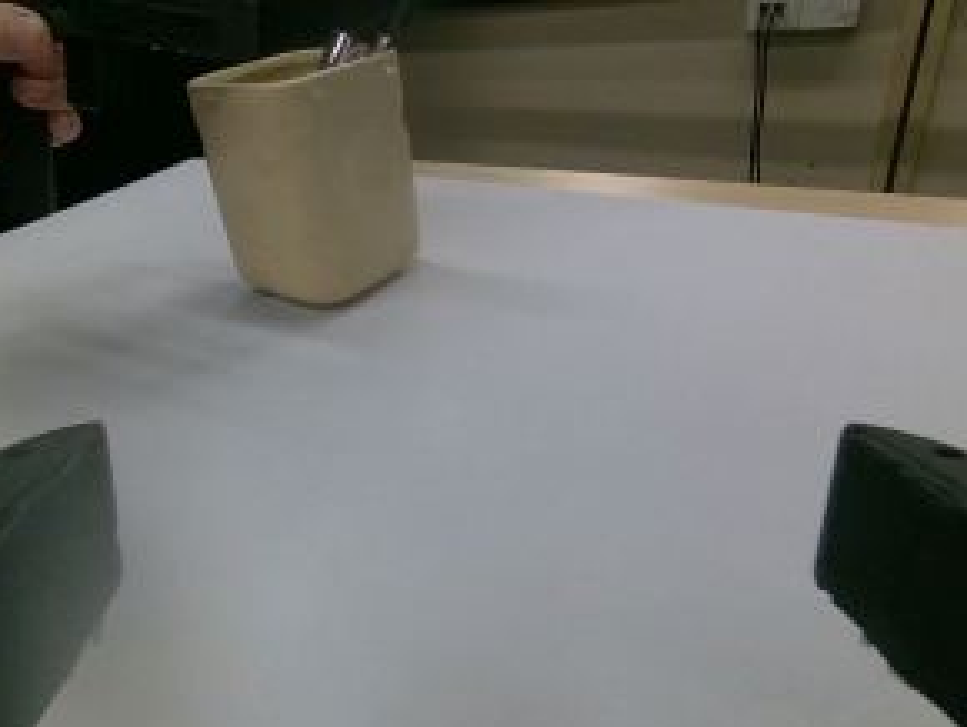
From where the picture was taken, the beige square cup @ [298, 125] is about 309 millimeters away.
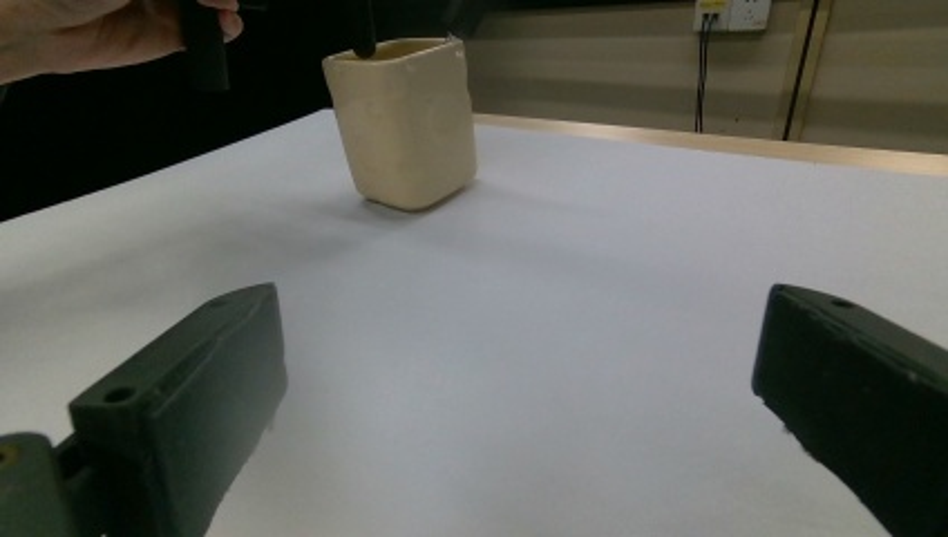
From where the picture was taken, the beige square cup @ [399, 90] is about 310 millimeters away.
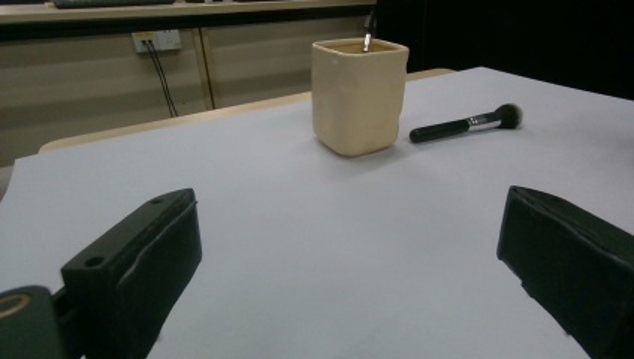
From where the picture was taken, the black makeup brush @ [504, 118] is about 410 millimeters away.
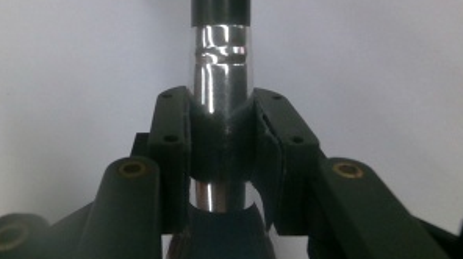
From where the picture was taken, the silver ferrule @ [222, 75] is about 75 millimeters away.
